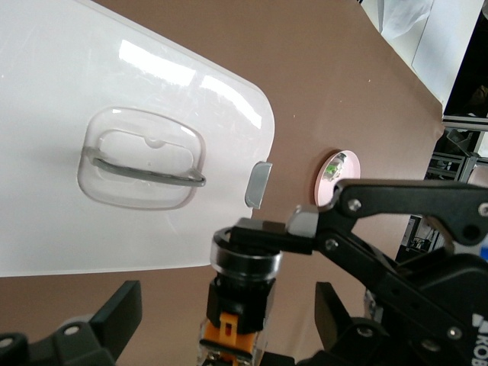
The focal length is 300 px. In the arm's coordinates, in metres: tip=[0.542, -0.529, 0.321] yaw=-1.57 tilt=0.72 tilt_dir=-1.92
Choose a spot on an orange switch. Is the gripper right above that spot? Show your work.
Orange switch: pixel (242, 293)
Going straight down, the gripper lands at: (125, 208)
Error right in the picture: about 0.012 m
Error up in the picture: about -0.004 m
Picture right, in the arm's axes = (cos(yaw), sin(yaw)) = (cos(-1.57), sin(-1.57)) = (0.001, -1.000)
Picture up, in the arm's axes = (-sin(yaw), cos(yaw)) = (1.000, 0.001)
Move = error right * picture right + error up * picture up = 0.012 * (0.001, -1.000) + (-0.004) * (1.000, 0.001) = (-0.004, -0.012) m
Goal = tip + move = (0.542, -0.529) + (-0.004, -0.012) = (0.538, -0.541) m
Distance to move = sqrt((-0.004)^2 + (-0.012)^2) = 0.013 m
Lined up (within 0.02 m)? 0.013 < 0.02, so yes
